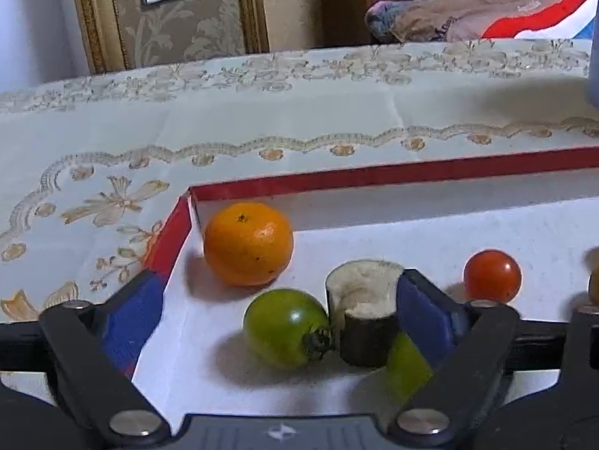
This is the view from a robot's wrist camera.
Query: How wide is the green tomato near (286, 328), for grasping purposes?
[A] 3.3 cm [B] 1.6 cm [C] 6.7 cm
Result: [A]
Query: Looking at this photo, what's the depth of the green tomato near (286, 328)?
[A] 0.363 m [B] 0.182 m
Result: [B]
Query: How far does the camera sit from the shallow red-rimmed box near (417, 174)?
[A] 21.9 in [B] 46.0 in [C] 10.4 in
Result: [C]
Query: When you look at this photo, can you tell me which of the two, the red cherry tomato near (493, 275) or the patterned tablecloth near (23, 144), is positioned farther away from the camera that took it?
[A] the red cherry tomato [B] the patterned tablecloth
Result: [B]
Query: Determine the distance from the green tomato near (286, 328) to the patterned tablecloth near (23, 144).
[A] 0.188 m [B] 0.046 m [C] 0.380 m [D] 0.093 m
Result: [C]
